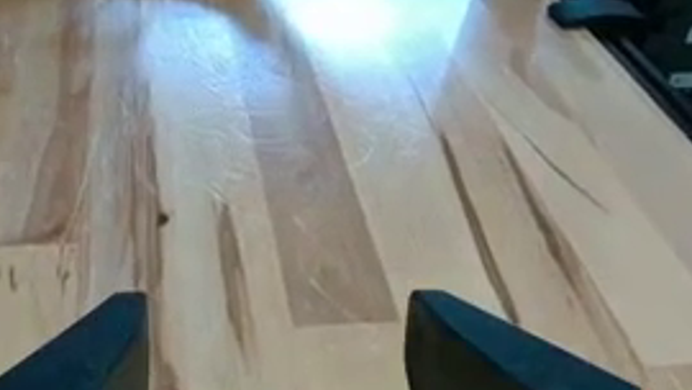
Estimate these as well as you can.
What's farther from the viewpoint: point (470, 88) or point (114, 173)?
point (470, 88)
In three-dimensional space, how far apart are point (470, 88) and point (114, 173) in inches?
8.5 inches
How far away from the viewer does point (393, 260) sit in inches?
14.8 inches
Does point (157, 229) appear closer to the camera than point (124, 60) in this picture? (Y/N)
Y
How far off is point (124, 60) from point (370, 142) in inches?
6.4 inches
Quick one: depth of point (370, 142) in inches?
17.6 inches
